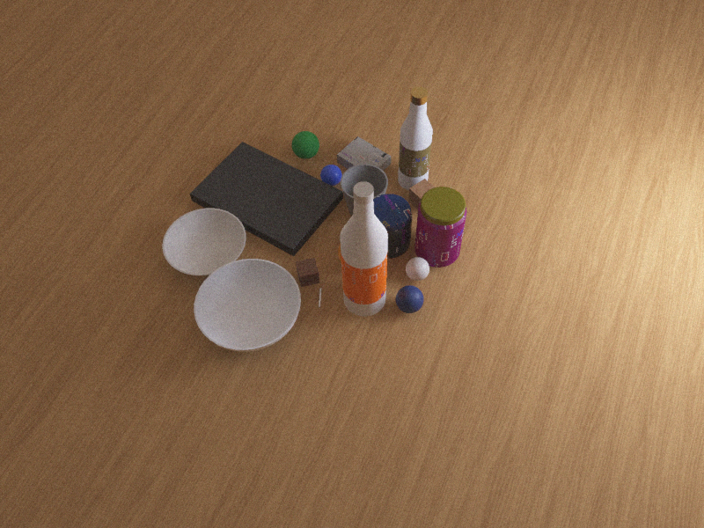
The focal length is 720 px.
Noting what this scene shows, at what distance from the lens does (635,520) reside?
1061mm

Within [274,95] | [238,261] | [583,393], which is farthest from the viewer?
[274,95]

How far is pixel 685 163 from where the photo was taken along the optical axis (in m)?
1.457

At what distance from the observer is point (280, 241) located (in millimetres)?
1336

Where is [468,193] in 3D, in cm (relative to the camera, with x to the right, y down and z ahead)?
(23.2, -14.1, 142.4)

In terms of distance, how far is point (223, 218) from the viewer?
53.91 inches

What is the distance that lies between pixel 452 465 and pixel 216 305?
1.604 feet

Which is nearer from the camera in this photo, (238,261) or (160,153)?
(238,261)

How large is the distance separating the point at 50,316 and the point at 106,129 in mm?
465

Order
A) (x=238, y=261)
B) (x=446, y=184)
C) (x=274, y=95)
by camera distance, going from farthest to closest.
1. (x=274, y=95)
2. (x=446, y=184)
3. (x=238, y=261)

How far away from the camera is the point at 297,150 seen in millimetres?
1451

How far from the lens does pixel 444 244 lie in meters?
1.258

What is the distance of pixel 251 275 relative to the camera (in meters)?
1.294

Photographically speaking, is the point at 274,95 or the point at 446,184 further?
the point at 274,95

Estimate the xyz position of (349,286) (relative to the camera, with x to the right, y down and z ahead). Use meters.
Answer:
(-0.004, 0.038, 1.205)

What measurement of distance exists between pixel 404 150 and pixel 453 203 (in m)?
0.180

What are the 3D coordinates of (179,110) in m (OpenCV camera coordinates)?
(-0.381, -0.338, 1.575)

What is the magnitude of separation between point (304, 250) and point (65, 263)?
449mm

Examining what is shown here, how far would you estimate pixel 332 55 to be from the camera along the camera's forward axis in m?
1.669

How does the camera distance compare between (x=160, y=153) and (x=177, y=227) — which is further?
(x=160, y=153)

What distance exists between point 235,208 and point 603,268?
27.59 inches

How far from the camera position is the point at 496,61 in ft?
5.397

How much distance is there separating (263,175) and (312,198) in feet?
0.386
